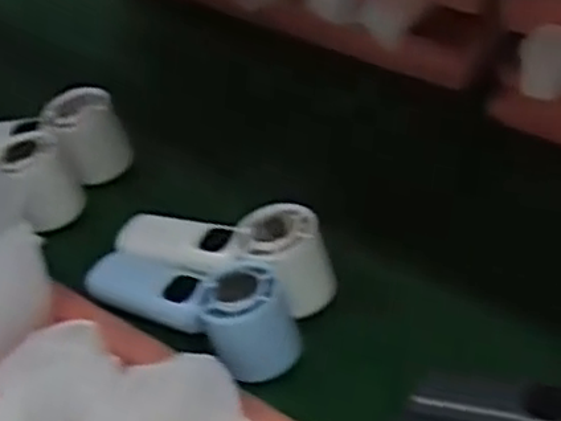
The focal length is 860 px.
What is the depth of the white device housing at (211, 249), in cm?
58.8
